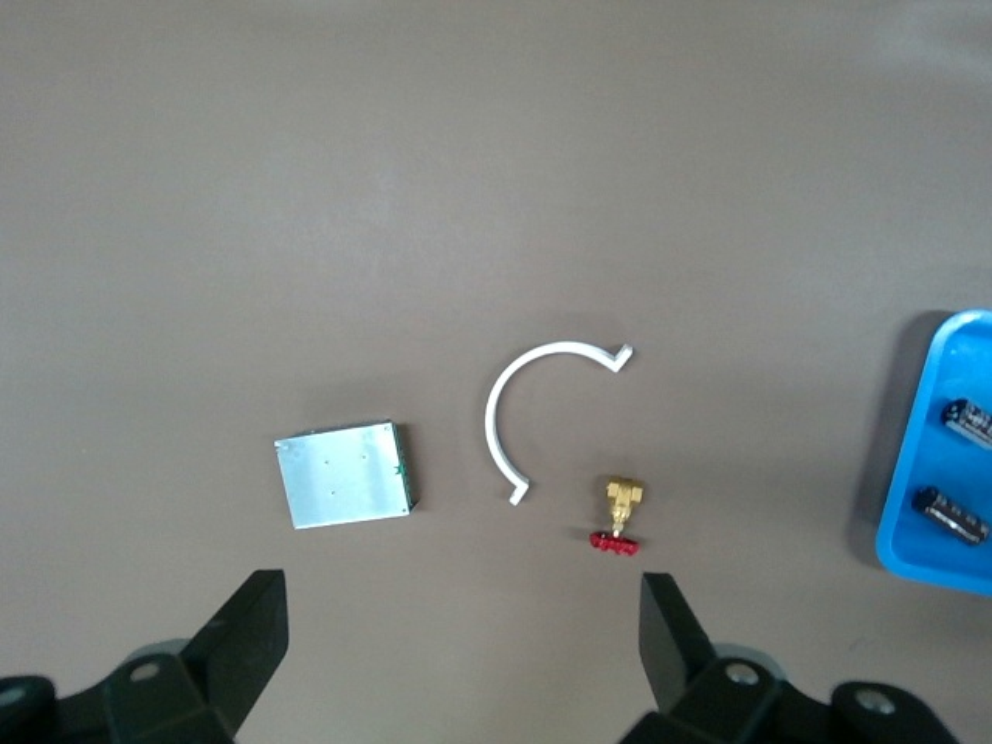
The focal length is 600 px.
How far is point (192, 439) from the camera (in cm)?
67.8
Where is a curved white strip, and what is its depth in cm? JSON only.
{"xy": [492, 413], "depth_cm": 61.9}
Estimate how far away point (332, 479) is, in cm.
62.7
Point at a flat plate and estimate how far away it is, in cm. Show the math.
Position in the image: (343, 473)
Edges: (284, 486), (405, 467)
Size in the image = sqrt((405 - 284)^2 + (486 - 467)^2) = 122 px
Physical size: about 13.4 cm
Depth = focal length * physical size / size in the image = 600 * 13.4 / 122 = 65.9 cm
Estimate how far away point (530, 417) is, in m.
0.63
